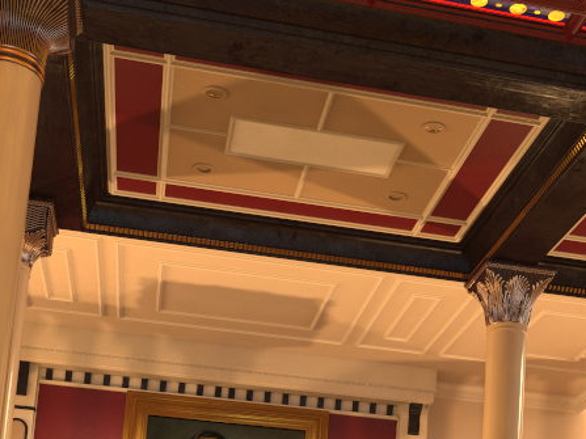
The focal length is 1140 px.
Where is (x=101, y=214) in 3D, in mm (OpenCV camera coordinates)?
(-1643, -15, 10323)

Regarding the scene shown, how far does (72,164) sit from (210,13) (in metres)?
2.29

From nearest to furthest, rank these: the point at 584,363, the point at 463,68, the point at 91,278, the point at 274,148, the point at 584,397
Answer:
the point at 463,68, the point at 274,148, the point at 91,278, the point at 584,363, the point at 584,397

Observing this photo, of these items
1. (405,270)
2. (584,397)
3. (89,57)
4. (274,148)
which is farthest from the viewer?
(584,397)

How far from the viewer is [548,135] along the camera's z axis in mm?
8606

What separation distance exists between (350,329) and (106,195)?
404cm

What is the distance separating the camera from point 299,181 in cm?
975

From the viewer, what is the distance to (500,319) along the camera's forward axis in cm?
1006

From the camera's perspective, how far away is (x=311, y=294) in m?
12.5

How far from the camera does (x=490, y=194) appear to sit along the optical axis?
9.59 metres

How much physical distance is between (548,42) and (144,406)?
27.0 feet

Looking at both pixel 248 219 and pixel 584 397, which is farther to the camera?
pixel 584 397

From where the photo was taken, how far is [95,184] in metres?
9.97

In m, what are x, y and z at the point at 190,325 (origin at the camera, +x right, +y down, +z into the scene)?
(-1.20, 1.23, 13.69)

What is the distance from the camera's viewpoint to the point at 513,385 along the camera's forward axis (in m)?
9.81

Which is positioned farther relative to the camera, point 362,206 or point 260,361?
point 260,361

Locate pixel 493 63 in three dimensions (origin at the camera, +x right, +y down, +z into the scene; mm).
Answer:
(1223, -933, 7468)

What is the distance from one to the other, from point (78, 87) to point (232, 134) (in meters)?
1.31

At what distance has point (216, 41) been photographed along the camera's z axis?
7.43m

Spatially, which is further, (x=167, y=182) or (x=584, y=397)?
(x=584, y=397)

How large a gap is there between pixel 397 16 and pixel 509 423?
3856 millimetres

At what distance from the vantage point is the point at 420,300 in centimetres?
1237

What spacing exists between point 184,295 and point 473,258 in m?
3.66
